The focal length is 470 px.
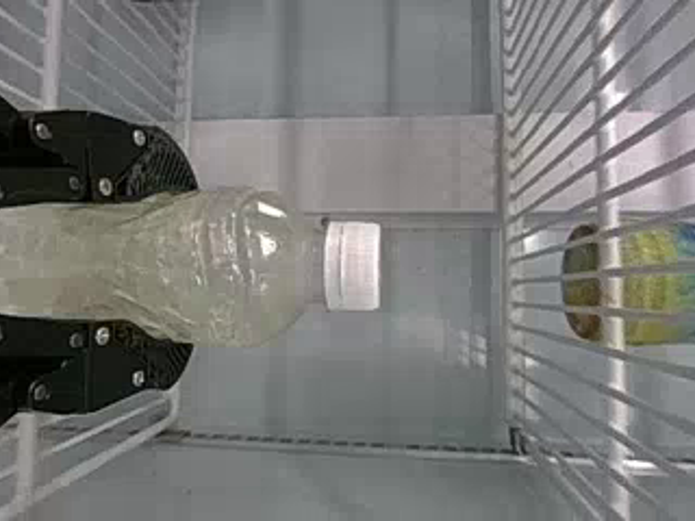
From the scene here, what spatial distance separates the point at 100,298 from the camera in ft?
0.467

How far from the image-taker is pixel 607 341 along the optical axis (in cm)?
20.9

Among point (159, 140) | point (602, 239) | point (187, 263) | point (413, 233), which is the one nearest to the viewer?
point (187, 263)

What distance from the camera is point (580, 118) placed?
0.383 m

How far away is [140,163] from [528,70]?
0.336m

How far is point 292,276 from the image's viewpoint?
0.146 metres

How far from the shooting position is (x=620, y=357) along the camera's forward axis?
196 millimetres

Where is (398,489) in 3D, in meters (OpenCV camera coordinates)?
(0.032, 0.144, 0.295)

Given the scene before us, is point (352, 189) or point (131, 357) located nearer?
point (131, 357)

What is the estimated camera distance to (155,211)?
0.141m

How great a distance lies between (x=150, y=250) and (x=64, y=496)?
0.227 metres

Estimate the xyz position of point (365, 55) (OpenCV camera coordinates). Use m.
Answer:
(0.017, -0.189, 0.431)

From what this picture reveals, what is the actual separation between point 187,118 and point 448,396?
0.328m

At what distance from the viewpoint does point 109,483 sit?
29.4 cm

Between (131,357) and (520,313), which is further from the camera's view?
(520,313)

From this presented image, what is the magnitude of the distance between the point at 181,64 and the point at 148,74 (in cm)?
3.1

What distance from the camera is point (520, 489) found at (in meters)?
0.299

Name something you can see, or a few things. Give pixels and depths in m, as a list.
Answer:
- white-capped bottle (242,265): 0.139 m
